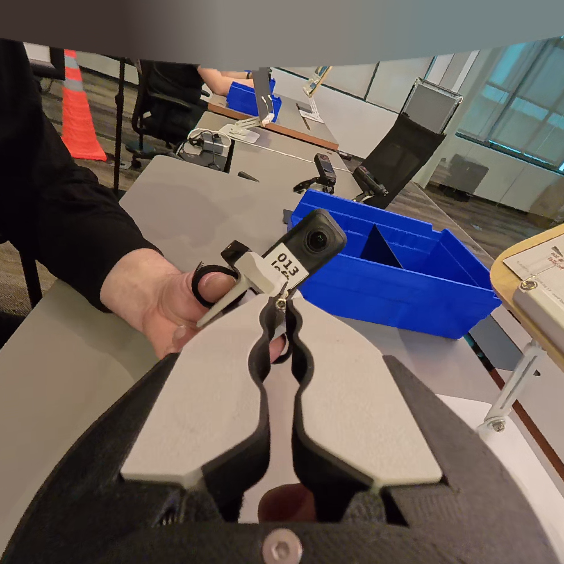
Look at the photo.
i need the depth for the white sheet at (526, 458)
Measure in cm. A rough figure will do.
35 cm.

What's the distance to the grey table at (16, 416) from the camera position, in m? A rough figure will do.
0.24 m.

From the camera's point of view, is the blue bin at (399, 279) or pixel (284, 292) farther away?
The blue bin at (399, 279).

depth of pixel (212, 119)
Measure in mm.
1734 mm.

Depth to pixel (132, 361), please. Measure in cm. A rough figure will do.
31 cm.

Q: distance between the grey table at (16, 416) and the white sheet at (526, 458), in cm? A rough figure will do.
50 cm.

